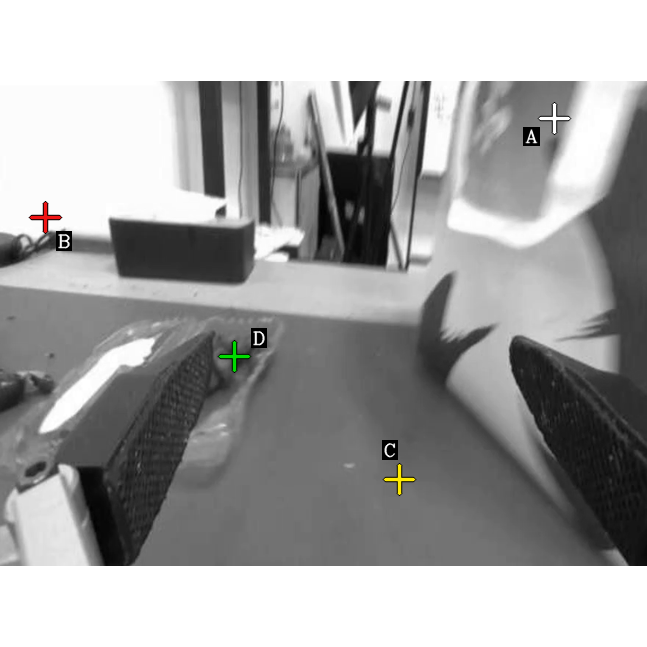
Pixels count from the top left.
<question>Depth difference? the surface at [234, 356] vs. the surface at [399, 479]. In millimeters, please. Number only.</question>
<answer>99</answer>
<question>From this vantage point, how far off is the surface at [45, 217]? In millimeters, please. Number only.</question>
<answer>785</answer>
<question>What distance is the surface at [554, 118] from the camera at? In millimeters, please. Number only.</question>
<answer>226</answer>
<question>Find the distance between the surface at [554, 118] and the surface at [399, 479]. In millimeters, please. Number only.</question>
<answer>224</answer>
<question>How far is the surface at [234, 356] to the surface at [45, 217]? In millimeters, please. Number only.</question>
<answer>675</answer>
